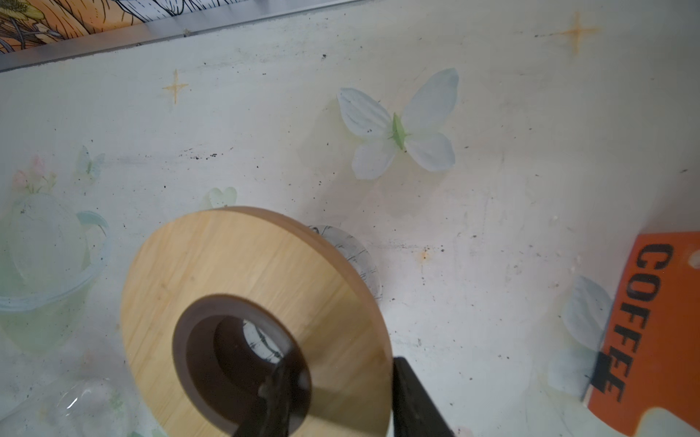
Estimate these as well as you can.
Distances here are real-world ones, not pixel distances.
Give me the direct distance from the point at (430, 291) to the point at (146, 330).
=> Around 0.192 m, point to point.
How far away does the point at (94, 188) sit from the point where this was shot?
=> Depth: 0.301 m.
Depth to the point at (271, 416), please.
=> I'd estimate 0.064 m.
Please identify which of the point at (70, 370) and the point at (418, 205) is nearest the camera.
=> It looks like the point at (418, 205) is nearer.
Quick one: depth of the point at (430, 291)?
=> Roughly 0.211 m.
